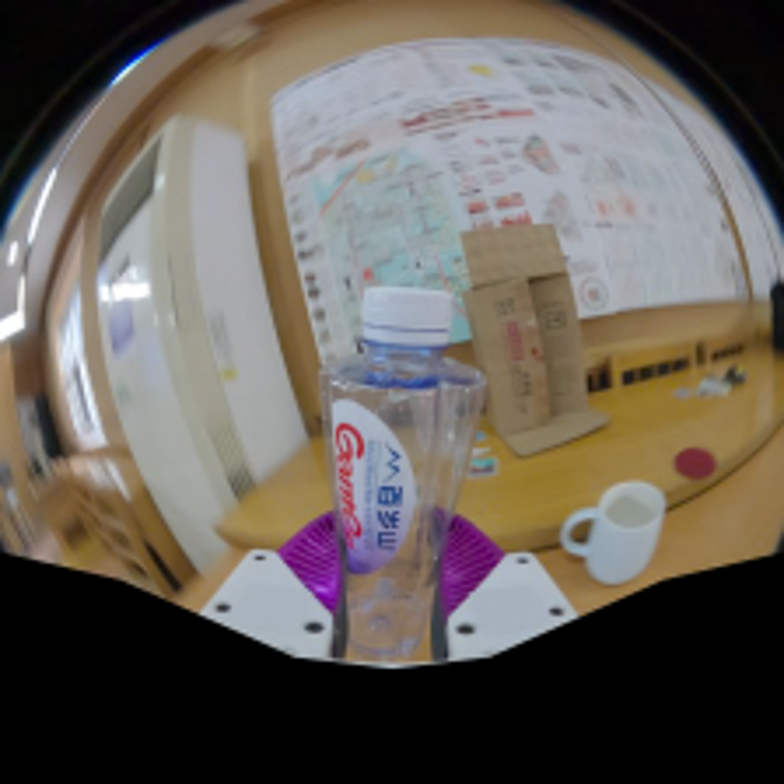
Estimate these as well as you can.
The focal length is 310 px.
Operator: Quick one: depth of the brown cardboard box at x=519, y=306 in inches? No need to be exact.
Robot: 20 in
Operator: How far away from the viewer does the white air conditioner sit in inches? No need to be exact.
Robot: 21 in
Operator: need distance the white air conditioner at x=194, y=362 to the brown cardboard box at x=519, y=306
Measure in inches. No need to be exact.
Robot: 26 in
